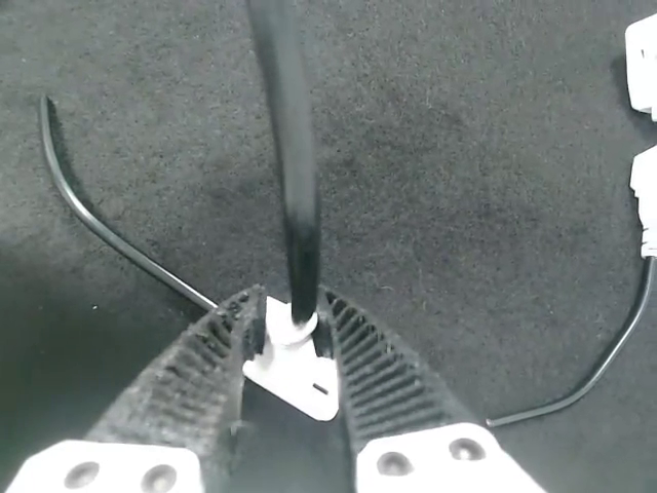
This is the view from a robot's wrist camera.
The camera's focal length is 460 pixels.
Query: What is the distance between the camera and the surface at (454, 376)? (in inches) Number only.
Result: 7.9
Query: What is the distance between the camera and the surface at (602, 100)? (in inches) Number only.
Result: 10.2
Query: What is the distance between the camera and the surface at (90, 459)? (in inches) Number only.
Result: 2.9
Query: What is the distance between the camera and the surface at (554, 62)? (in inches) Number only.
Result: 10.3
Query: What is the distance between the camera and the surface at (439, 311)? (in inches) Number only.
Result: 8.2
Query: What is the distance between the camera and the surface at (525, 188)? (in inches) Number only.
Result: 9.2
